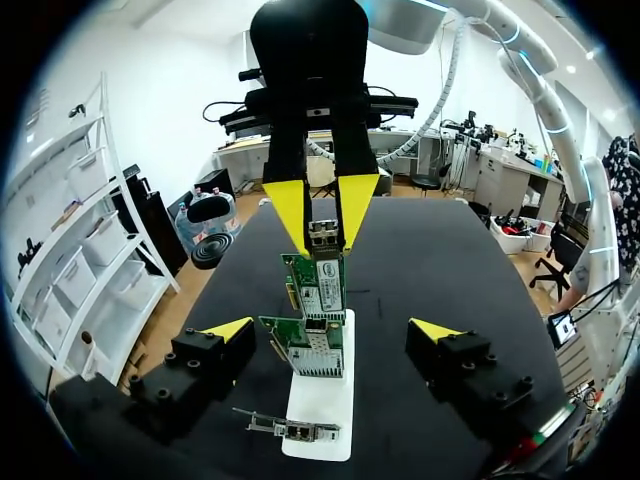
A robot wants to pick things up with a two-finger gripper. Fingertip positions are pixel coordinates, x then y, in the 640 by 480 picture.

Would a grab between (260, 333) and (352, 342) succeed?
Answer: Yes

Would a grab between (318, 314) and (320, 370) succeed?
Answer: Yes

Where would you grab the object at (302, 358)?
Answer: [[257, 339], [355, 337]]

